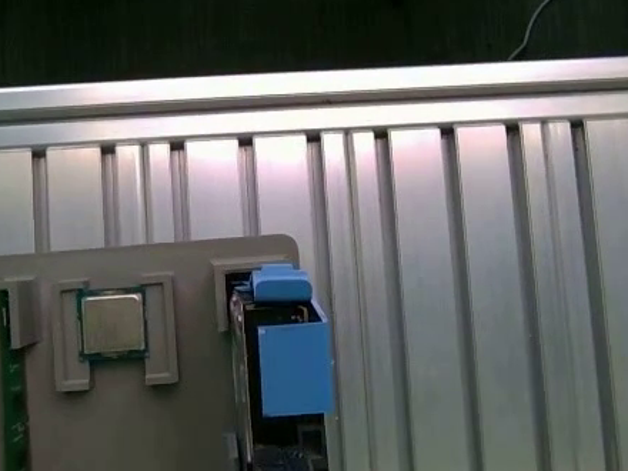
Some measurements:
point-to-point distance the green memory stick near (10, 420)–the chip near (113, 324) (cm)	6.9
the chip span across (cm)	3.2
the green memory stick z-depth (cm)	28.3
